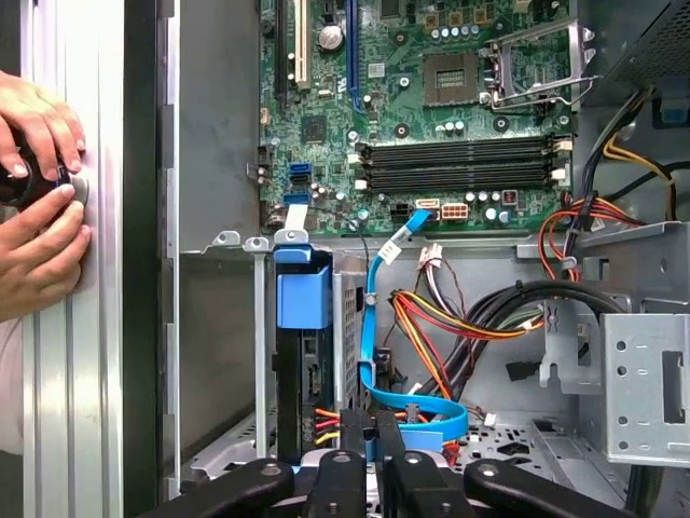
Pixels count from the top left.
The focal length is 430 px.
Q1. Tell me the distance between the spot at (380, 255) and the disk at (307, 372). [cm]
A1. 10.8

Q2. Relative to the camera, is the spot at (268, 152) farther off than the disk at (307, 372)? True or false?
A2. true

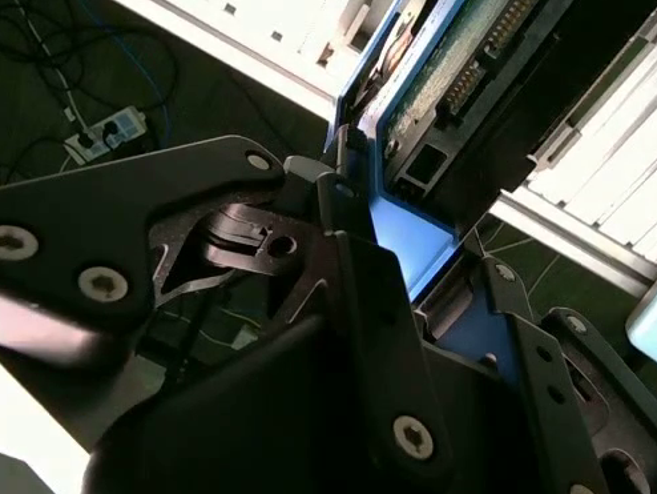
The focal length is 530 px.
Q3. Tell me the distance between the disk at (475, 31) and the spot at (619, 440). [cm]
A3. 9.4

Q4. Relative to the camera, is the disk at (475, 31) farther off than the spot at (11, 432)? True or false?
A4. true

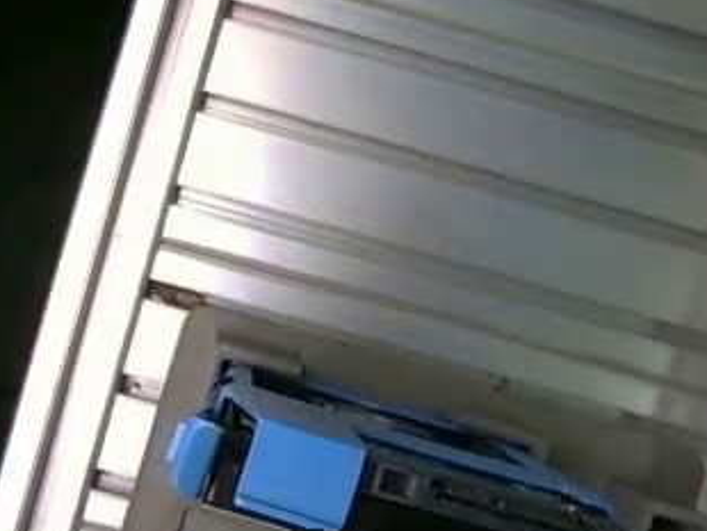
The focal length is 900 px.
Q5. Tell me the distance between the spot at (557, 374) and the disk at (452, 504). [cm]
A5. 17.2

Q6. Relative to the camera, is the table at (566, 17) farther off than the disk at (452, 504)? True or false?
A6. true

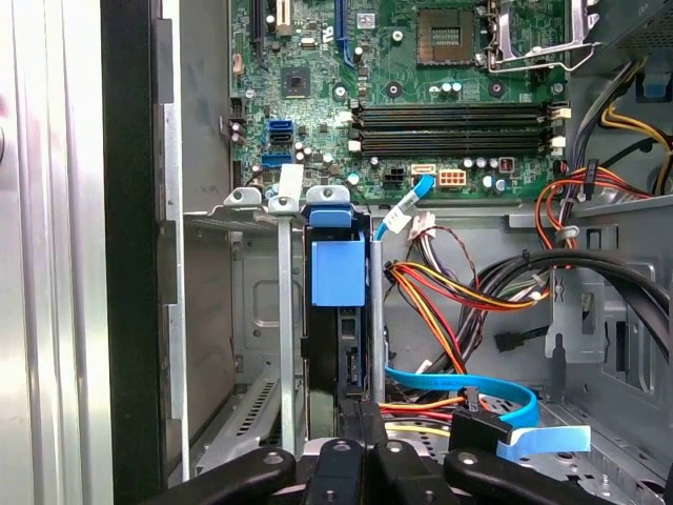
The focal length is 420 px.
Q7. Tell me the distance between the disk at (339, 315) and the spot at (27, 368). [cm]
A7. 30.4

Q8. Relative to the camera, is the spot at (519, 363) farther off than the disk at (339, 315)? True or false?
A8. true

